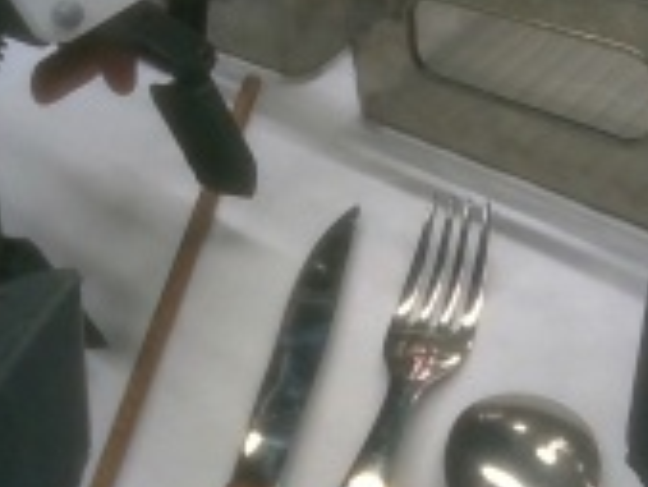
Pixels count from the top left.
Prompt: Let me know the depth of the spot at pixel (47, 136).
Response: roughly 0.347 metres

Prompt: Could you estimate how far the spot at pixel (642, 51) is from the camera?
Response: roughly 0.224 metres

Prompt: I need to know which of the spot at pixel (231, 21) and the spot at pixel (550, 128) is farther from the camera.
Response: the spot at pixel (231, 21)

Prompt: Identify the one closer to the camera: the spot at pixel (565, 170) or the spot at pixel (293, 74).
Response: the spot at pixel (565, 170)

